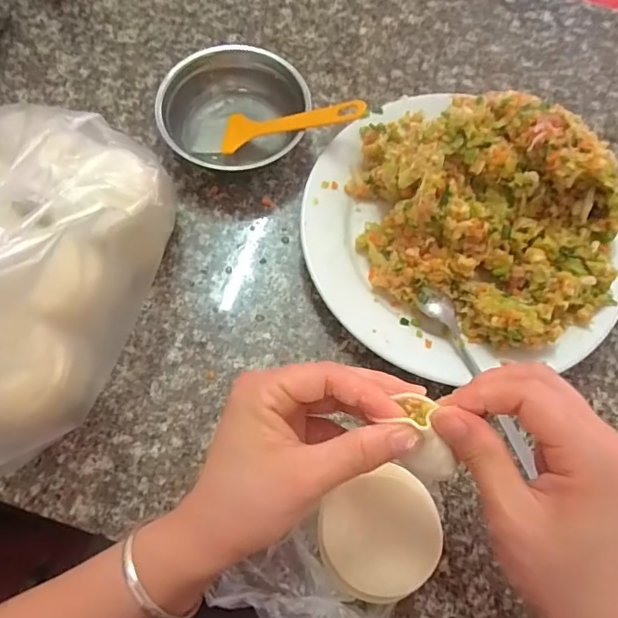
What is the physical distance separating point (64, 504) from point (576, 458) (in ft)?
1.00

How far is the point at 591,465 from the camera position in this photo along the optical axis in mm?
195

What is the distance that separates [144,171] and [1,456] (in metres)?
0.20

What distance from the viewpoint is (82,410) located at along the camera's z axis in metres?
0.33

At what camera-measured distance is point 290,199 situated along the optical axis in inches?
16.52

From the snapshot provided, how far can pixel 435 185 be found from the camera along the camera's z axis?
35.4 cm

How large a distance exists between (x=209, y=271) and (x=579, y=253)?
0.27 m

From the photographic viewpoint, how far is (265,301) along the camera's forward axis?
386mm

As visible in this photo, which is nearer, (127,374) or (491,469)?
(491,469)

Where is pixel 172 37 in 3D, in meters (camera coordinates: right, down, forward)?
(-0.128, -0.254, 0.474)

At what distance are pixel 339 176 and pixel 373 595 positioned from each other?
29.5cm

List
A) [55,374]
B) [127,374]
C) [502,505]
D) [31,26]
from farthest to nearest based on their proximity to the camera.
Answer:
[31,26]
[127,374]
[55,374]
[502,505]

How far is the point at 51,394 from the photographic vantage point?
30.7cm

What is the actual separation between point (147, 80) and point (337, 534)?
0.41 meters

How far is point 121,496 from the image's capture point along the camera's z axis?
332 mm

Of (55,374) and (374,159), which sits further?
(374,159)

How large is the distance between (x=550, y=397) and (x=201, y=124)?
1.159 ft

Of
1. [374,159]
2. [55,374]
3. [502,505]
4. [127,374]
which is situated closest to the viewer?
[502,505]

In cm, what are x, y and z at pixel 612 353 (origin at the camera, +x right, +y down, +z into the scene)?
(23.0, 3.4, 38.4)

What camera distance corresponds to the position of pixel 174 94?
40.9 cm

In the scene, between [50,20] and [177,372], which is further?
[50,20]

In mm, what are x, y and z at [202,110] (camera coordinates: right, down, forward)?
(-92, -171, 435)

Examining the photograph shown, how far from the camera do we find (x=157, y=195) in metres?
0.34
